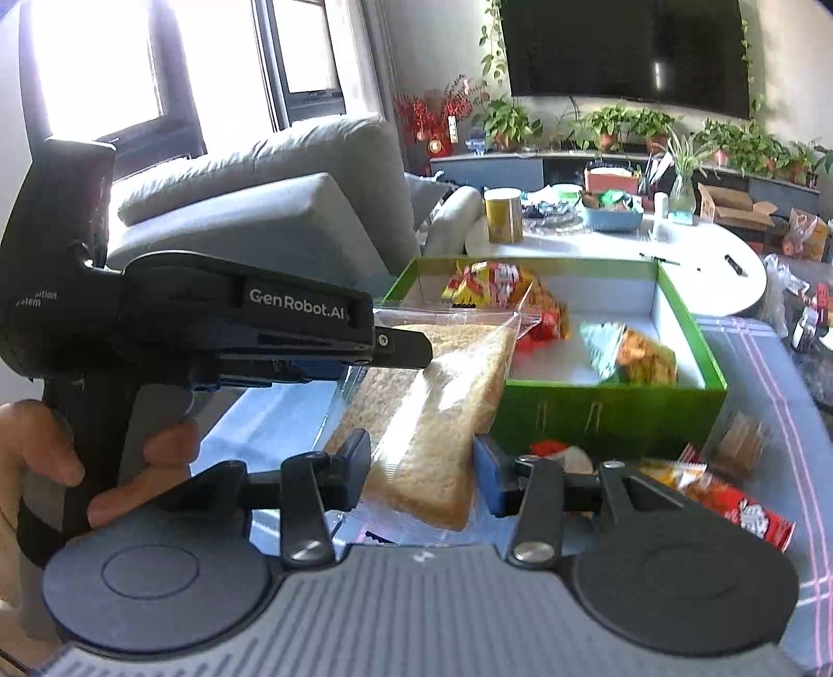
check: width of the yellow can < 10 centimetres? yep
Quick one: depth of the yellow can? 75.3 centimetres
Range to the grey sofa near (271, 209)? 38.8 centimetres
